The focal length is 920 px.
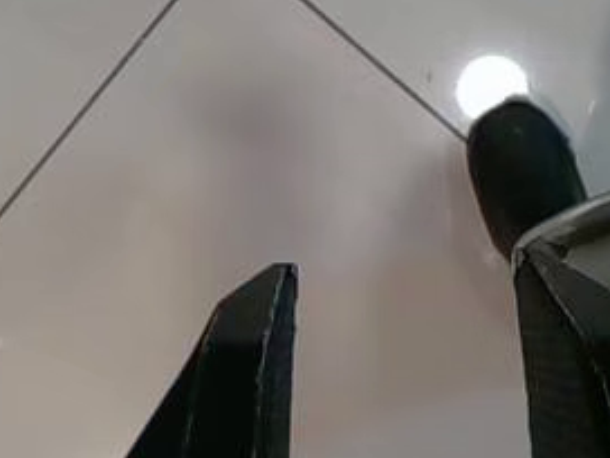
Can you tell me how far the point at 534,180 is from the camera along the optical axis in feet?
1.96

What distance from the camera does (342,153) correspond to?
63.6cm

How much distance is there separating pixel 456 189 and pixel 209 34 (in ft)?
0.67

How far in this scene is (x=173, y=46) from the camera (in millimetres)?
633

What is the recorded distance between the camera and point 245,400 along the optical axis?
0.277 feet

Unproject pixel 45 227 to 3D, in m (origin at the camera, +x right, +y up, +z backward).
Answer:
(-0.190, 0.001, -0.671)

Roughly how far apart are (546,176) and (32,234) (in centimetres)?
37.0

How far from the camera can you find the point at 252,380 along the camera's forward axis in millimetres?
87

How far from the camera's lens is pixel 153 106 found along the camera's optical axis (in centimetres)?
64.3

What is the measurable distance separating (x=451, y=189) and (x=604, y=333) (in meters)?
0.56

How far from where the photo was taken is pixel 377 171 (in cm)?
63.8

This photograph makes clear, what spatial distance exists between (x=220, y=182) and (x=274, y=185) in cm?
3.9

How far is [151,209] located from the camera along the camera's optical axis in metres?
0.66

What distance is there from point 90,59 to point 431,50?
240 millimetres

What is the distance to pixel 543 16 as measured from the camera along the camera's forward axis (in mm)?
607

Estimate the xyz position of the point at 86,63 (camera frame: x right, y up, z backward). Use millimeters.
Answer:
(-156, 117, -641)

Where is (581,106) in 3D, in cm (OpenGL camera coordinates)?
(19.0, 8.4, -61.5)

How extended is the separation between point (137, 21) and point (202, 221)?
0.487 feet

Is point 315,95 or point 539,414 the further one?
point 315,95

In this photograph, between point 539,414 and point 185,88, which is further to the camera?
point 185,88
